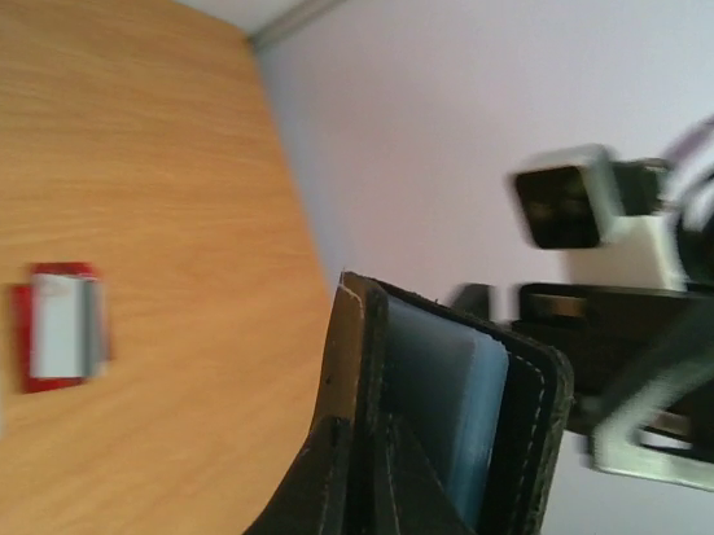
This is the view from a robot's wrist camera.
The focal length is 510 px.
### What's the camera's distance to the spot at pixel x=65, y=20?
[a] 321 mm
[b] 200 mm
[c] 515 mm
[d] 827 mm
c

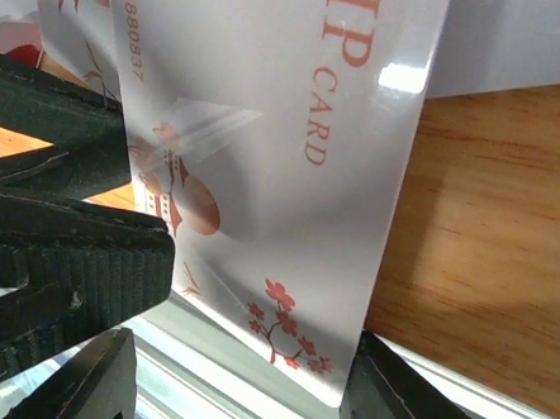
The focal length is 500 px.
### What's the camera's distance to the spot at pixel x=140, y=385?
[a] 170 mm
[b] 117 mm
a

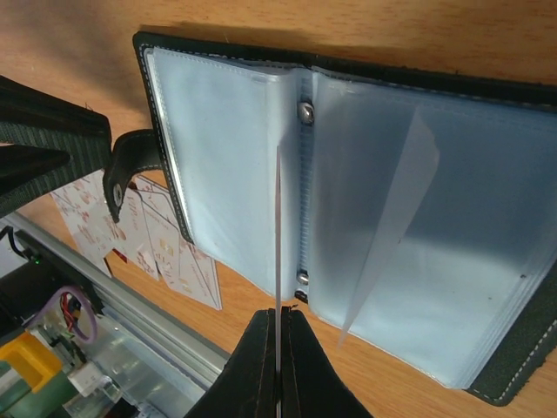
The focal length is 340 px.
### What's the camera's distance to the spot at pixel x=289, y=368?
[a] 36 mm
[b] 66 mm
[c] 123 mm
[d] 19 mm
b

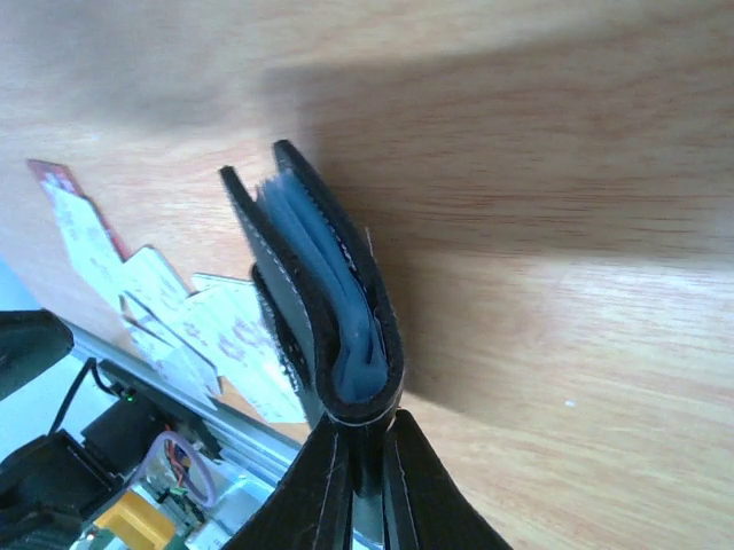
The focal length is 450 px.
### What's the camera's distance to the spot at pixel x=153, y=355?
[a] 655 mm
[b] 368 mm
b

